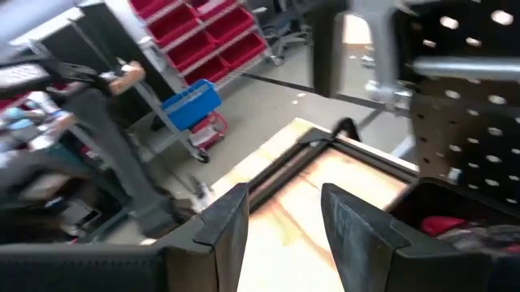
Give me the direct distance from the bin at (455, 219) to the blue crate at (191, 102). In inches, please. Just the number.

95.2

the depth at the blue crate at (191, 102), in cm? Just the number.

245.1

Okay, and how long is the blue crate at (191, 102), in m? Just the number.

0.500

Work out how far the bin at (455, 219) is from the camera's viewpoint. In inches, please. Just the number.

9.0

